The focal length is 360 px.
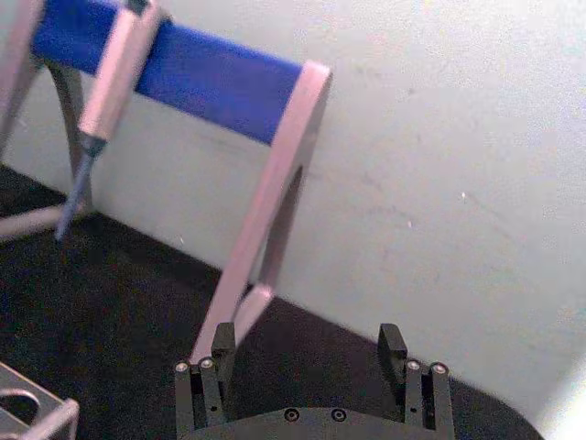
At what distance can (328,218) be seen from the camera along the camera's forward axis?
1.402ft

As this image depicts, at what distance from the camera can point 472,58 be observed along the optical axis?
34.3cm

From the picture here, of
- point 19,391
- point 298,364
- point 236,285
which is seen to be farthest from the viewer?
point 298,364

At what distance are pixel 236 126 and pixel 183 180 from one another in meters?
0.20

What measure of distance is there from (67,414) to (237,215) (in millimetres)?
304

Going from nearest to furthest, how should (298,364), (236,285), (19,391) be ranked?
(19,391)
(236,285)
(298,364)

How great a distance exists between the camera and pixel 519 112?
346 mm

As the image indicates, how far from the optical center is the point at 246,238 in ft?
0.96

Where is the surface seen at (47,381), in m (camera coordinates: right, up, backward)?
(-0.183, -0.122, -0.269)

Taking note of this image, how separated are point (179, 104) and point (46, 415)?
0.24 meters

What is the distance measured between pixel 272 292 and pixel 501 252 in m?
0.26

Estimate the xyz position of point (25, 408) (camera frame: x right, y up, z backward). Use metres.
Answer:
(-0.188, -0.133, -0.254)

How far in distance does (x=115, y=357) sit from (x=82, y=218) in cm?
25.1

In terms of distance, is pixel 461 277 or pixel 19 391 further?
pixel 461 277

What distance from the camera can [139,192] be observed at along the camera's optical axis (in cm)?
49.3

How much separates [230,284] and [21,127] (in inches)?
17.89

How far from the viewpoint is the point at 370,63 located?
368 millimetres

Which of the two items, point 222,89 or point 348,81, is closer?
point 222,89

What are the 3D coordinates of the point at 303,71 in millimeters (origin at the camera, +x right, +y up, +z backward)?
(10, 114, -277)

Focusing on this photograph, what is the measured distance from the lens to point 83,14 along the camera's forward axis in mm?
322

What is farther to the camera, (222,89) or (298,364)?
(298,364)

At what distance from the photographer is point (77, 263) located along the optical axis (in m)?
0.40

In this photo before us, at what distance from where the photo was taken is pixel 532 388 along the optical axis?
41.7 cm
